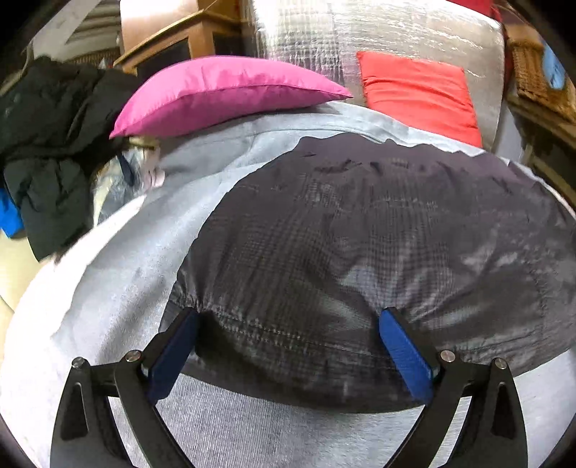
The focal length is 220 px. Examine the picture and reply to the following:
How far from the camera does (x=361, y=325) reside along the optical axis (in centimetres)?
11.0

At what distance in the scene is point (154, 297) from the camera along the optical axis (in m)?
0.176

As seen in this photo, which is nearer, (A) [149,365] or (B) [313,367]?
(A) [149,365]

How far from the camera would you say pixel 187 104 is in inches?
10.46

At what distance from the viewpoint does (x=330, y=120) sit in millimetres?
354

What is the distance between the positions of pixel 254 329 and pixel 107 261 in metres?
0.276

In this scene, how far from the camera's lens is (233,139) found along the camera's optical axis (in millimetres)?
364

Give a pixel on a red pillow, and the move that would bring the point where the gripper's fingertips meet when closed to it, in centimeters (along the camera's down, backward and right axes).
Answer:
(417, 94), offset (-49.5, -32.6, 39.4)

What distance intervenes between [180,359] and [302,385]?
0.060 metres

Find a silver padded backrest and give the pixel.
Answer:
[360, 32]

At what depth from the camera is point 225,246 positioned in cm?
14.3

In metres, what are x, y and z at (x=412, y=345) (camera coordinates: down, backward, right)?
(0.040, -0.073, 0.051)

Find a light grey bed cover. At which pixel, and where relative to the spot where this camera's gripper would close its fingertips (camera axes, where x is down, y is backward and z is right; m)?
[119, 273], offset (-0.002, -0.082, -0.205)

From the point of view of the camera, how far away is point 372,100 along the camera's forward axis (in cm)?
50.9

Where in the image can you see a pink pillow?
(223, 90)

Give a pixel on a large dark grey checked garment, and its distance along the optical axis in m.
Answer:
[360, 234], 0.148 m

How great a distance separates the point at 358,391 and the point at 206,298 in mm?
97

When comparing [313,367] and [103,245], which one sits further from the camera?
[103,245]

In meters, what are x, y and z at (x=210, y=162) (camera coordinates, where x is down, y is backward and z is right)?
(-0.157, -0.373, -0.143)

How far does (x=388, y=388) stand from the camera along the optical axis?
0.088m

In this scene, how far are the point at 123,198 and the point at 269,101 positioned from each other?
0.335 metres

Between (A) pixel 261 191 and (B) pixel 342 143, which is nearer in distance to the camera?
(A) pixel 261 191
